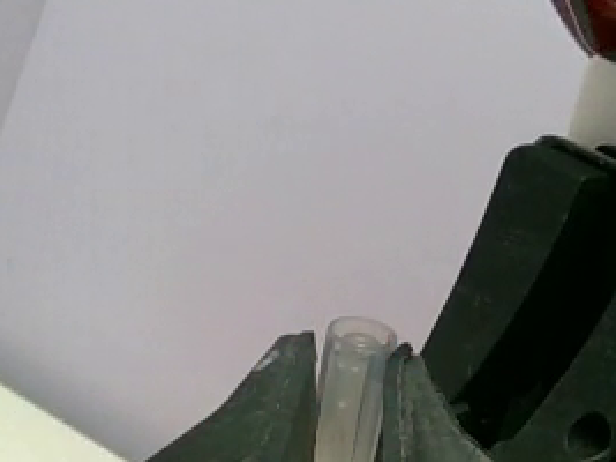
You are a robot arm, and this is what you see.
Q: I want to know how far the spot at pixel (407,282) is from the camera. Reply in plain English.
A: Depth: 81.8 cm.
Q: Which of the spot at pixel (176,148) and the spot at pixel (284,384) is at the greater distance from the camera? Reply in plain English.
A: The spot at pixel (176,148) is the farther one.
Q: what is distance of the spot at pixel (98,400) to the camera
Reply in plain English.
A: Approximately 95.5 cm.
Q: Camera distance of the spot at pixel (310,84)? Reply in plain English.
A: I'd say 84.1 cm.
Q: What depth does the camera see the spot at pixel (148,403) at? Reply in plain English.
A: About 93.1 cm.
Q: Tell me how far into the scene the spot at pixel (266,204) sits, measured from the camera. Reply in plain English.
A: Roughly 86.6 cm.
